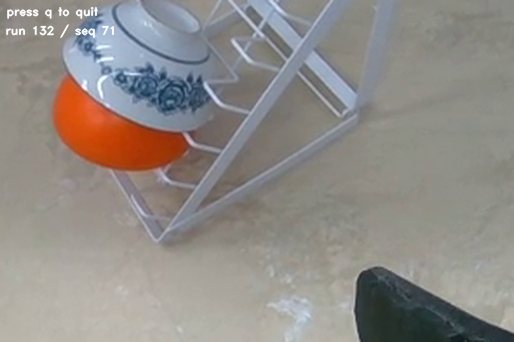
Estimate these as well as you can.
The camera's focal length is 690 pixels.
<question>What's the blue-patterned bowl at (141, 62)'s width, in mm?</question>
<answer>107mm</answer>
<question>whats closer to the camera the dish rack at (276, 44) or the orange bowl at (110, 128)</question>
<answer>the orange bowl</answer>
